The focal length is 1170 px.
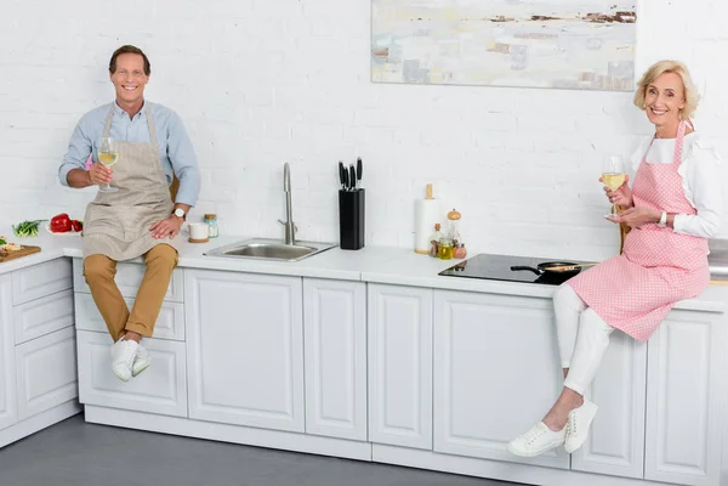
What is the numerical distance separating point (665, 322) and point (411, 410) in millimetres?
1030

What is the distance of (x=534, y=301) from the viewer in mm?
4199

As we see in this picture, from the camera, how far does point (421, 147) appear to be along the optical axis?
15.9ft

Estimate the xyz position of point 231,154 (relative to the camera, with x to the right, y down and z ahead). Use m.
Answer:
(-0.59, -0.39, 5.21)

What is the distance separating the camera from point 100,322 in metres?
4.94

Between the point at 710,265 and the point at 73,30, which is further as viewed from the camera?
the point at 73,30

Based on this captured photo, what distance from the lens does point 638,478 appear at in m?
4.18

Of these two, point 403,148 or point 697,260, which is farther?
point 403,148

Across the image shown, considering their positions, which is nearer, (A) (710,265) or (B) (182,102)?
(A) (710,265)

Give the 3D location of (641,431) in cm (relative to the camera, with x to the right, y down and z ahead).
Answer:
(98, 67, 413)

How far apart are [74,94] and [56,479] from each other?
1907mm

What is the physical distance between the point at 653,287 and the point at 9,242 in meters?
2.84

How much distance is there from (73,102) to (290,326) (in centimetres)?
170

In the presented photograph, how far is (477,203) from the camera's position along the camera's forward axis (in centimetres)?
480

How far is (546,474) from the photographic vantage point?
4332mm

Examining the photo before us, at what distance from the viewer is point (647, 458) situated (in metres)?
4.14

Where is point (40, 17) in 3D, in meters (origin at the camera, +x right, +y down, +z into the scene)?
(-1.52, -1.06, 5.48)

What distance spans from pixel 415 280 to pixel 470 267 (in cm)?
27

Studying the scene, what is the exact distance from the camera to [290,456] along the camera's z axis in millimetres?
4668

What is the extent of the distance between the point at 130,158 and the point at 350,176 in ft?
3.04

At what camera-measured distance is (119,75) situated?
16.0 ft
